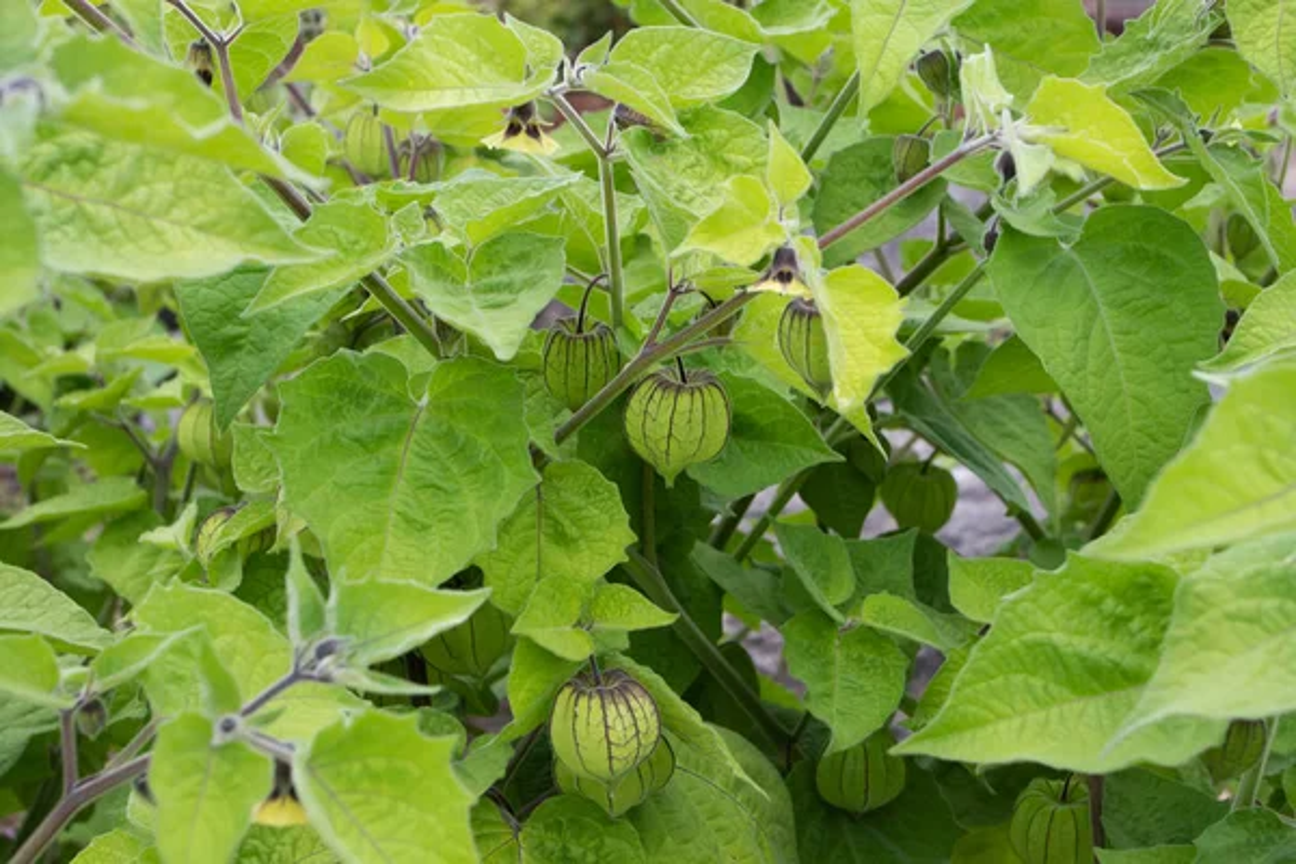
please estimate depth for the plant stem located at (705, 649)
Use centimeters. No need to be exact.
72 centimetres.
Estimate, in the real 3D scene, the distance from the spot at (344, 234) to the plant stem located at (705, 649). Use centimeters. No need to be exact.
23 centimetres.
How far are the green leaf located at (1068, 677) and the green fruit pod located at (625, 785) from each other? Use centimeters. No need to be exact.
16 centimetres.
